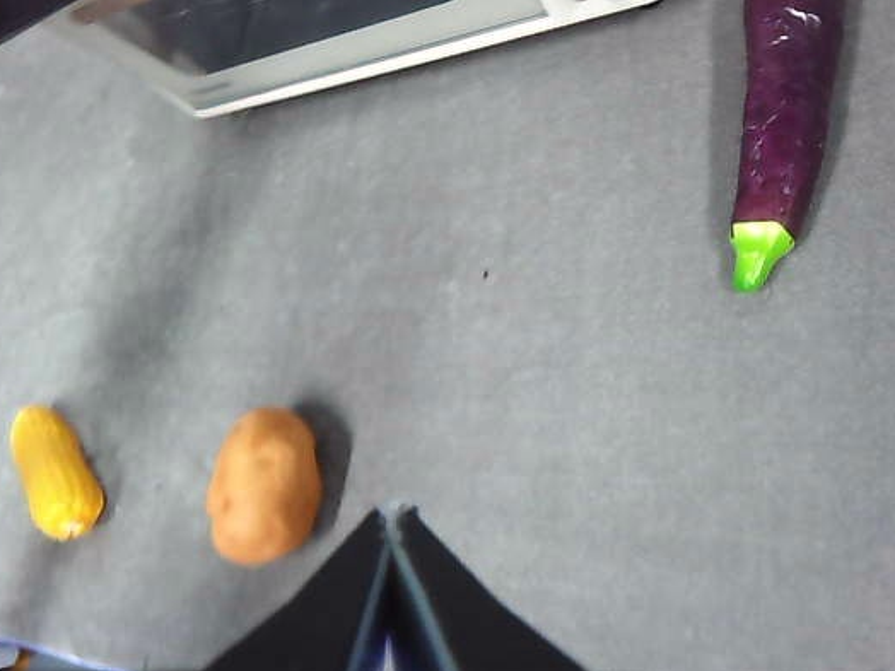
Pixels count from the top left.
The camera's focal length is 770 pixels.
[request] teleop check: sideways distance from claw to the oven?
A: 26 mm left
B: 26 mm right
[reply] A
[request] Which way is the eggplant from the hand, and how far along each of the hand's axes?
A: 172 mm right / 59 mm down / 249 mm forward
B: 172 mm left / 59 mm up / 249 mm forward
C: 172 mm left / 59 mm down / 249 mm forward
D: 172 mm right / 59 mm up / 249 mm forward
[reply] D
[request] Work out how far left or right the potato is from the claw.
A: 75 mm right
B: 75 mm left
[reply] B
[request] how far up or down should you move the gripper, in its own frame, to line up on the oven?
A: 109 mm up
B: 109 mm down
[reply] A
